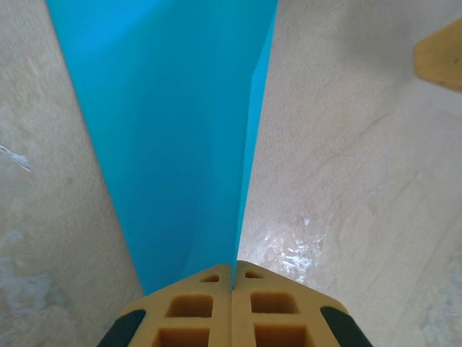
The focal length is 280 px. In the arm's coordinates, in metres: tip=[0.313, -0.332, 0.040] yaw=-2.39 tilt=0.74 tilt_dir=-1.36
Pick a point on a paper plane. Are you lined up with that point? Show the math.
Paper plane: pixel (174, 138)
Spot straight below the gripper: (207, 264)
Error right in the picture ≈ -0.015 m
Error up in the picture ≈ 0.050 m
Picture right, in the arm's axes = (cos(yaw), sin(yaw)) = (cos(-2.39), sin(-2.39)) = (-0.731, -0.683)
Picture up, in the arm's axes = (-sin(yaw), cos(yaw)) = (0.683, -0.731)
Move = error right × picture right + error up × picture up = -0.015 × (-0.731, -0.683) + 0.050 × (0.683, -0.731) = (0.045, -0.026) m
New position = tip + move = (0.313, -0.332) + (0.045, -0.026) = (0.358, -0.358) m
Distance to move = √(0.045² + (-0.026)²) = 0.052 m
Lined up (within 0.02 m)? 0.052 ≥ 0.02, so no
